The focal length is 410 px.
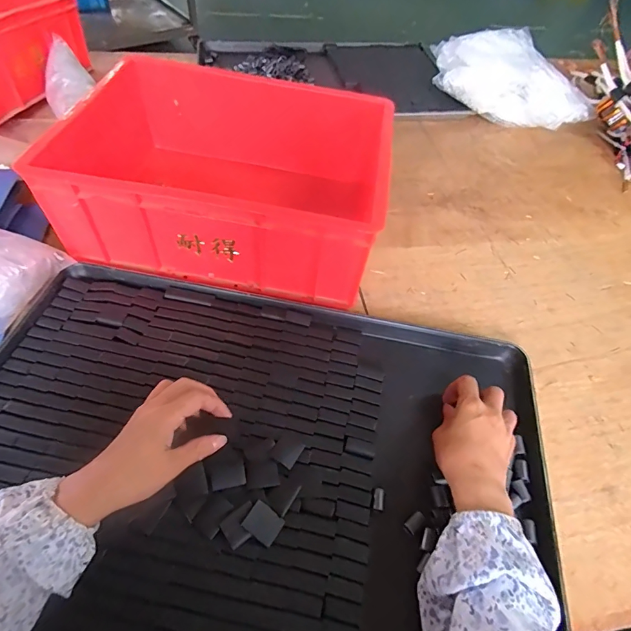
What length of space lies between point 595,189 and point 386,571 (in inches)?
30.52

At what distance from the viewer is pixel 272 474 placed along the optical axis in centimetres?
39.6

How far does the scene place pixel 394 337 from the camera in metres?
0.520

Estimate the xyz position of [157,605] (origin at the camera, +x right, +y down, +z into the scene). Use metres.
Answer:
(-0.131, 0.240, 0.339)

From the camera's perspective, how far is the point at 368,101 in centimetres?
60.0

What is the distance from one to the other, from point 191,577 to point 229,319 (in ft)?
0.899

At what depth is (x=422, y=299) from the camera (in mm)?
575

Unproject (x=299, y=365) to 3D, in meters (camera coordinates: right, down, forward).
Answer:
(-0.019, 0.059, 0.480)

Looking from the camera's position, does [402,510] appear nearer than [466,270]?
Yes

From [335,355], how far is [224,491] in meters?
0.193

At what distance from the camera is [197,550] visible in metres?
0.360

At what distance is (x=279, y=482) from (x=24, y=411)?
27.5cm

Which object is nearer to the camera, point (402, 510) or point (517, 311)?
point (402, 510)

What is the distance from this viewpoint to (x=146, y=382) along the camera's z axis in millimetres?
453

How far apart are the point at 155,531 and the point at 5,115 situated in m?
0.777

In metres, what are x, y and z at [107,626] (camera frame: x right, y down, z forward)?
(-0.165, 0.246, 0.325)

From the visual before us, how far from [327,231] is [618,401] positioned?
40.7cm

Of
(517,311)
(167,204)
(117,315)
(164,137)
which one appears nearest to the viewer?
(167,204)

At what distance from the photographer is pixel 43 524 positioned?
12.03 inches

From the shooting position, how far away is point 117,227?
19.78 inches

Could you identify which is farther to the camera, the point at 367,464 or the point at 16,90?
the point at 16,90

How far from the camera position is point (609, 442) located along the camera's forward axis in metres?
0.463

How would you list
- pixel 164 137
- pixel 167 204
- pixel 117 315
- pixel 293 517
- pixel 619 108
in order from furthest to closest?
pixel 619 108 > pixel 164 137 > pixel 117 315 > pixel 167 204 > pixel 293 517
